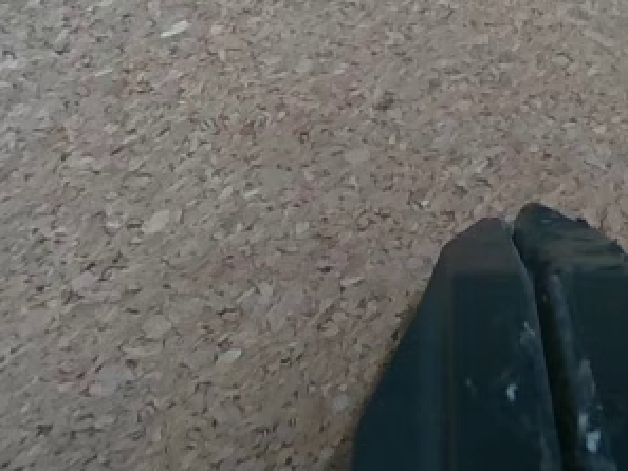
Q1. Is pixel (79, 387) farther from the camera than pixel (330, 77), or is it the other way around? Answer in JSON.
A1. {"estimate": "pixel (330, 77)"}

Q2. How far off is pixel (79, 387) from pixel (396, 262) (centimetres)? Answer in JSON.
A2. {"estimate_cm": 3.9}

Q3. What's the depth of pixel (396, 262) in this frame (centimetres)? Answer in JSON.
A3. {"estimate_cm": 10.5}

Q4. Could you estimate how far pixel (191, 389) is from the camera (centimetres)? Answer in JSON.
A4. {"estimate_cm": 9.8}

Q5. From the camera, how far is pixel (182, 377) (centimetres)? Answer in JSON.
A5. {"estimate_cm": 9.9}

Q6. At what distance from the camera does pixel (464, 142) appear (centimetres)? Answer in JSON.
A6. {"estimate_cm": 11.6}

Q7. In three-dimensional space, how far apart are pixel (79, 450) and pixel (330, 77) (centimetres)? Answer in JSON.
A7. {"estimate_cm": 6.0}

Q8. From the camera's point of view, is pixel (79, 450) more than 14 centimeters away? Answer in JSON.
A8. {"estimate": false}

